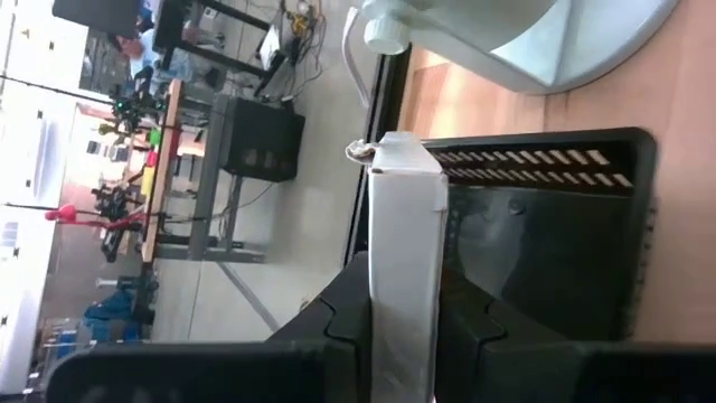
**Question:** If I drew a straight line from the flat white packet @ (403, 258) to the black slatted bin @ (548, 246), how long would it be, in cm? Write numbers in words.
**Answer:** thirteen centimetres

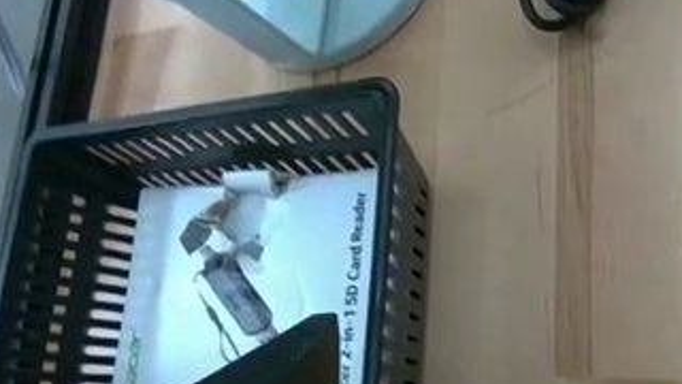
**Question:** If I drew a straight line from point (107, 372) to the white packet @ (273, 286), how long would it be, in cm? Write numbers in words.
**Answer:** eight centimetres

